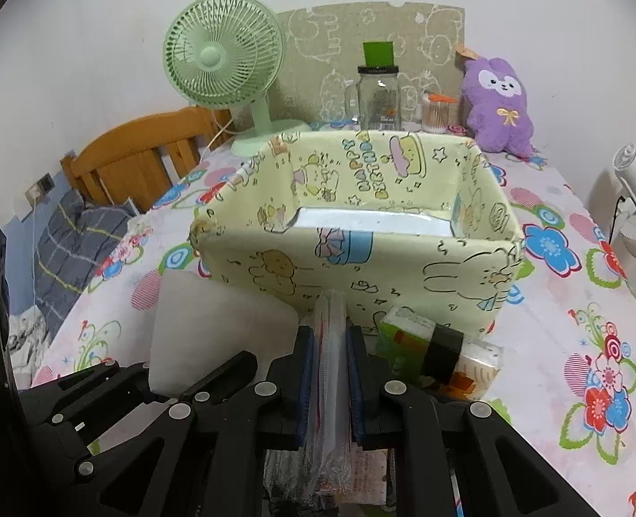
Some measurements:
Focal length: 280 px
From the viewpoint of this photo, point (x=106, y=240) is 70.5 centimeters away.
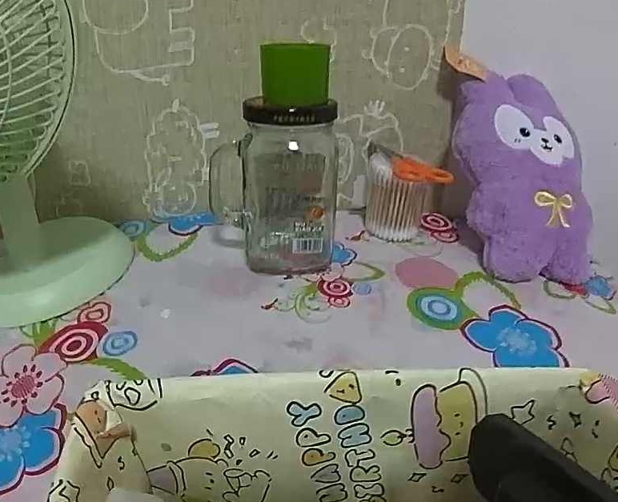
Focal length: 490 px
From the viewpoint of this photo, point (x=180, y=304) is 37.0 centimeters away.
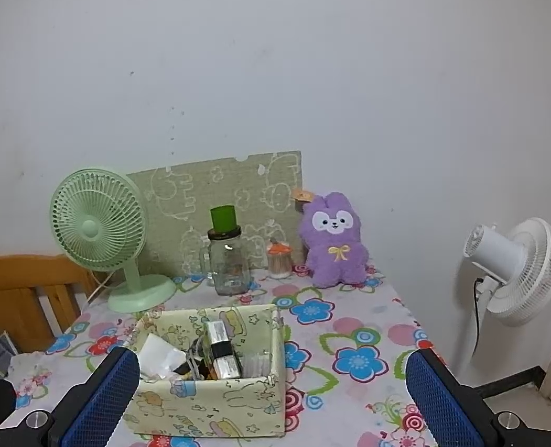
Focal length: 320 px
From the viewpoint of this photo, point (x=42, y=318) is 81.9 centimeters away.
